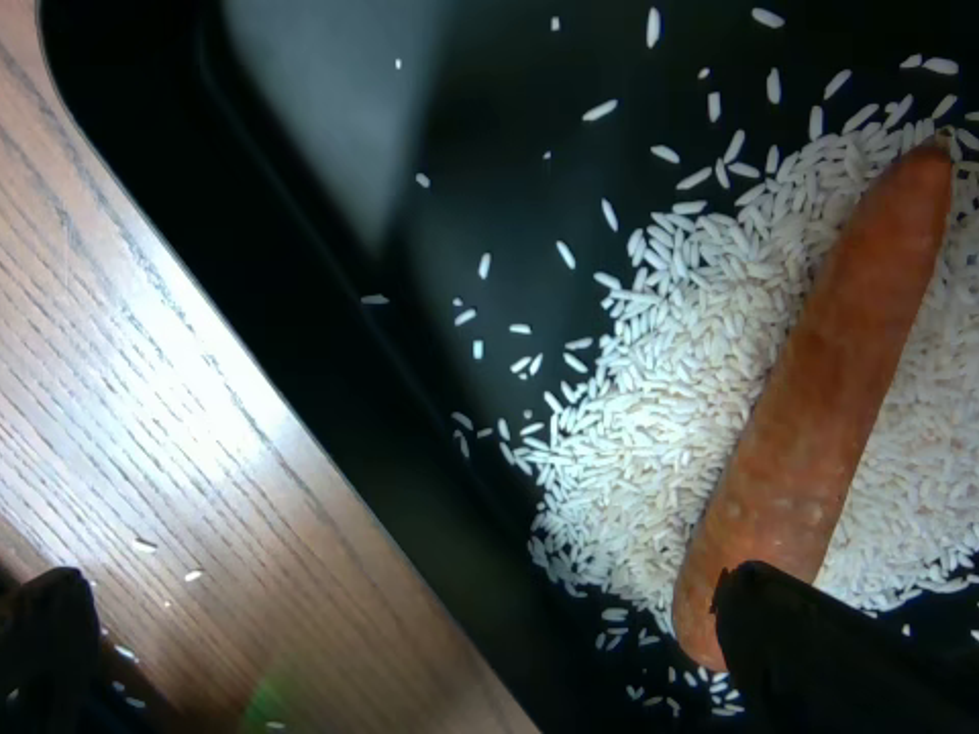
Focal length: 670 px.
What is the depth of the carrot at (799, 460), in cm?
15.2
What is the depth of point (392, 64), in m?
0.138
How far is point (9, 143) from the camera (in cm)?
15.8
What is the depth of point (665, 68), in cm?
13.3
